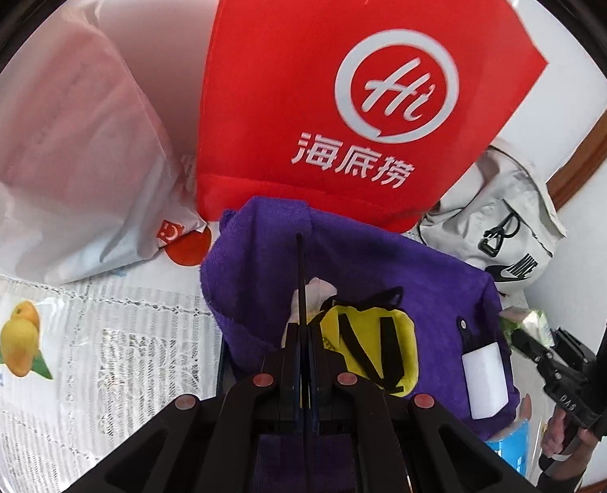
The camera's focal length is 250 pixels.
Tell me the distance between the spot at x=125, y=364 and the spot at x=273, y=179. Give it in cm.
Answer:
Approximately 17.4 cm.
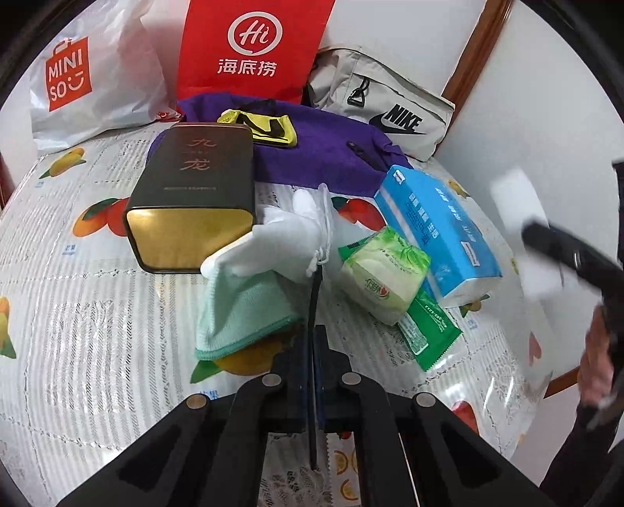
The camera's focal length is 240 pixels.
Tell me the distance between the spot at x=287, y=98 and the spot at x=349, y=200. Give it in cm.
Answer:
Approximately 25.7 cm.
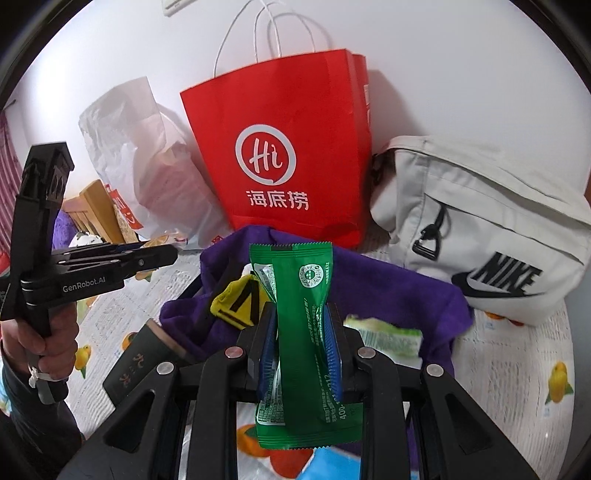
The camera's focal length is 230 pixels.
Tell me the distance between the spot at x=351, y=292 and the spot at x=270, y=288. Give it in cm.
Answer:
Approximately 17.9 cm.
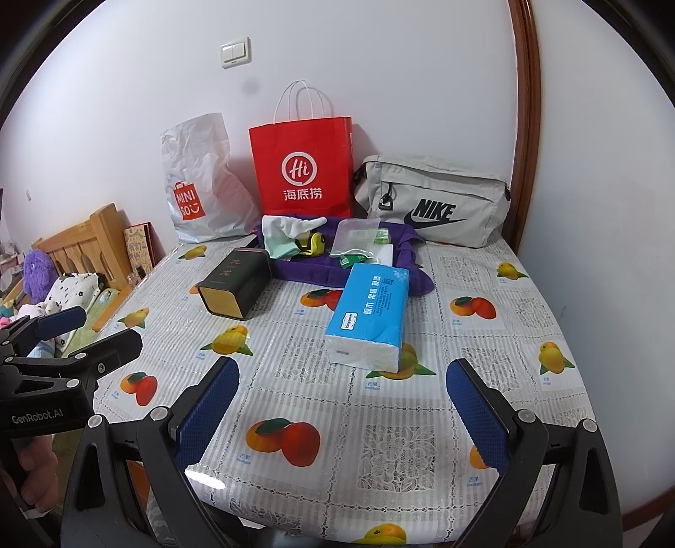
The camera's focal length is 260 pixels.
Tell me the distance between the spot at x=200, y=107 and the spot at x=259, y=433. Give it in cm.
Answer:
Approximately 82.8 cm.
